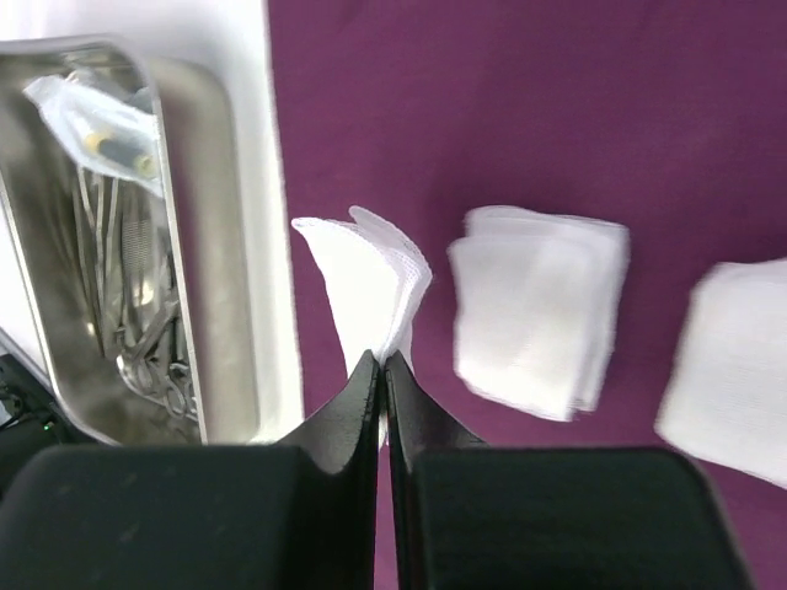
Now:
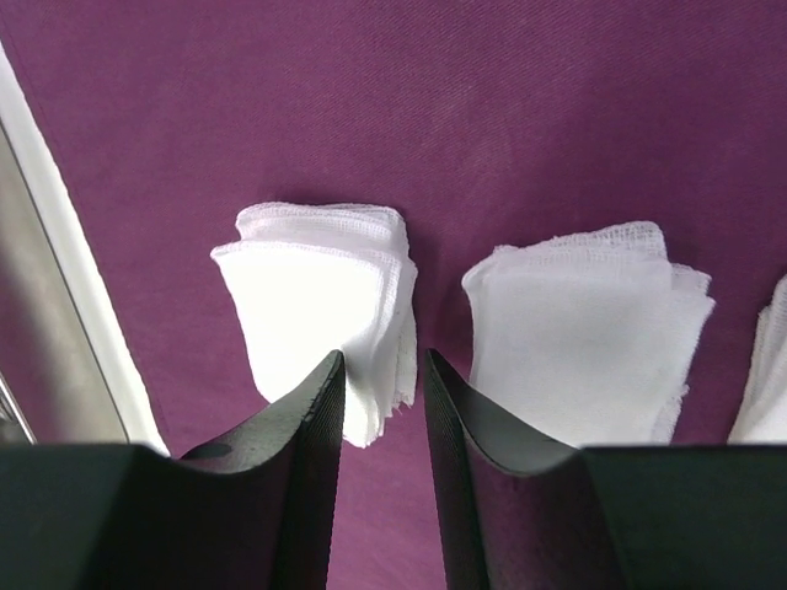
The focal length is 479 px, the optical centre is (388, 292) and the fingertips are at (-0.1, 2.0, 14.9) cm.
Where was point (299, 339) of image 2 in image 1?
[513, 329]
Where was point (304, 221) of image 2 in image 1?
[538, 226]
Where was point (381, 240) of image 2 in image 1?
[607, 250]
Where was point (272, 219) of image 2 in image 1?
[507, 221]
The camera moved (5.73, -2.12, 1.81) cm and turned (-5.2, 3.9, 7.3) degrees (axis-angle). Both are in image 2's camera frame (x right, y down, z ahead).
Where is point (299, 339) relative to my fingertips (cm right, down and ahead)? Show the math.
Same point in image 1: (513, 329)
Lens distortion: small
Without the rotation = (513, 329) rotated by (5.2, -3.9, -7.3) degrees = (480, 271)
Disparity in x = 480 - 299 = 181 px
Pixels from centre = 480 - 388 = 92 px
Depth = (focal length × move right - pixels from centre × move ahead) / disparity = (479 × 5.73 - 92 × 1.81) / 181 = (2744.67 - 166.52) / 181 = 2578.15 / 181 = 14.2 cm
Right of the camera = (x - centre x) × depth / focal length = (299 - 388) × 14.2 / 479 = -2.6 cm
Down from the camera = (y - centre y) × depth / focal length = (339 - 292) × 14.2 / 479 = 1.4 cm
Offset = (right, down, depth) - fingertips = (-2.6, 1.4, 14.2) - (-0.1, 2.0, 14.9) = (-2.5, -0.6, -0.7) cm
Would the fingertips close on that exact spot? maybe
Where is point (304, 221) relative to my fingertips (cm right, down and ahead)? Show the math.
Same point in image 1: (538, 226)
Lens distortion: small
Without the rotation = (538, 226) rotated by (5.2, -3.9, -7.3) degrees = (493, 166)
Disparity in x = 493 - 304 = 189 px
Pixels from centre = 493 - 388 = 105 px
Depth = (focal length × move right - pixels from centre × move ahead) / disparity = (479 × 5.73 - 105 × 1.81) / 189 = (2744.67 - 190.05) / 189 = 2554.62 / 189 = 13.5 cm
Right of the camera = (x - centre x) × depth / focal length = (304 - 388) × 13.5 / 479 = -2.4 cm
Down from the camera = (y - centre y) × depth / focal length = (221 - 292) × 13.5 / 479 = -2.0 cm
Offset = (right, down, depth) - fingertips = (-2.4, -2.0, 13.5) - (-0.1, 2.0, 14.9) = (-2.3, -4.0, -1.4) cm
Would the fingertips close on that exact spot? no
